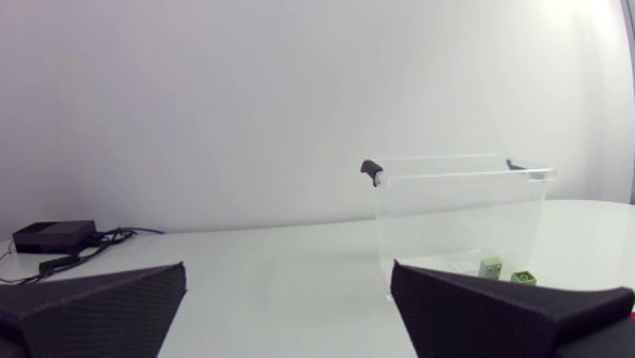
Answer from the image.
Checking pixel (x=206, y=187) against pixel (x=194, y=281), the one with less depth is pixel (x=194, y=281).
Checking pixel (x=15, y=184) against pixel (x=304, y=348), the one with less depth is pixel (x=304, y=348).
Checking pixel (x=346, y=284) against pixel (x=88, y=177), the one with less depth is pixel (x=346, y=284).
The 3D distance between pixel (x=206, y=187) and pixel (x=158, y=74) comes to 31cm.
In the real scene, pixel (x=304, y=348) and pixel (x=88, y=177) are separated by 75cm, point to point.
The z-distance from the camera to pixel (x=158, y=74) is 71cm.
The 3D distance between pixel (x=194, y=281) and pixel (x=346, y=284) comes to 26cm.
